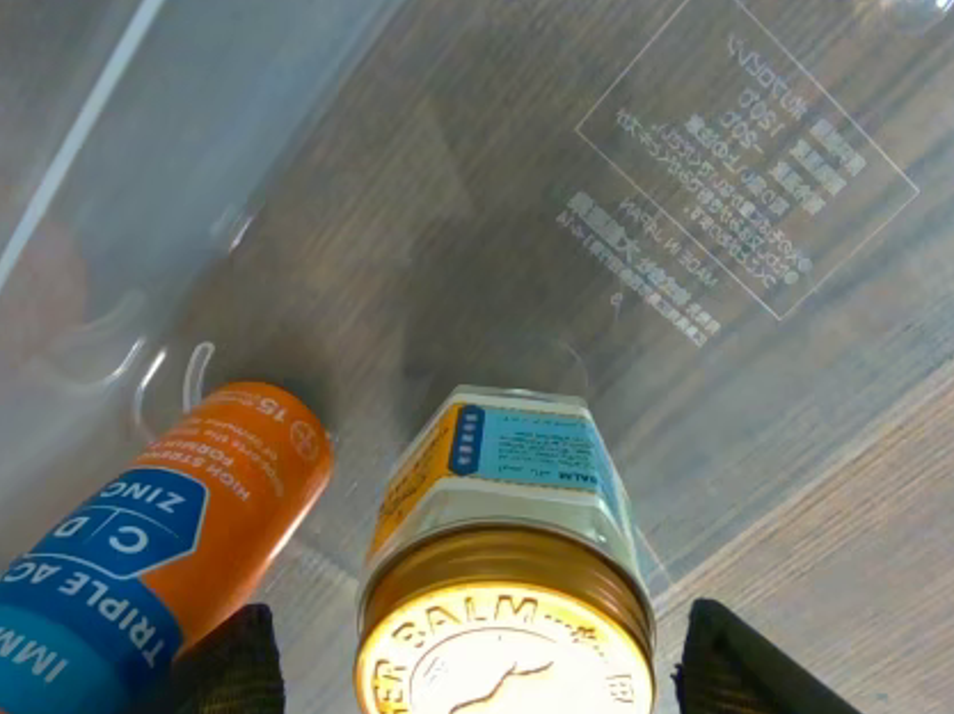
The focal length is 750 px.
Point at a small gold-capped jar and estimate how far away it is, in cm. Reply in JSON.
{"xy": [502, 676], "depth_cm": 8.9}
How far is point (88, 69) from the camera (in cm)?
12.0
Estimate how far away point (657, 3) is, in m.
0.11
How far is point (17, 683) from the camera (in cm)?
7.3
